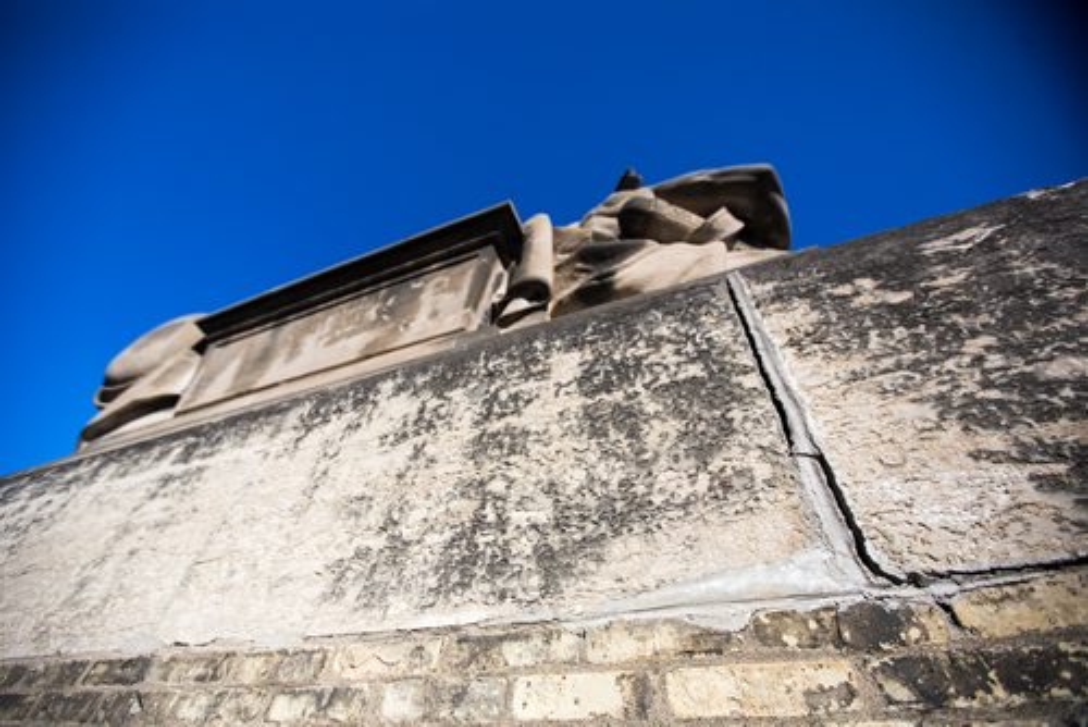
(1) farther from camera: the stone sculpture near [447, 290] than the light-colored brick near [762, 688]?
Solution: yes
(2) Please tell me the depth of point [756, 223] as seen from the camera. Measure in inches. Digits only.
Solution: 68.4
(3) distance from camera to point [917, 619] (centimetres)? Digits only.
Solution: 68.5
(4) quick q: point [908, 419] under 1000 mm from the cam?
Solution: yes
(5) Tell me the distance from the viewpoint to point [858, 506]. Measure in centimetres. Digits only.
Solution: 77.6
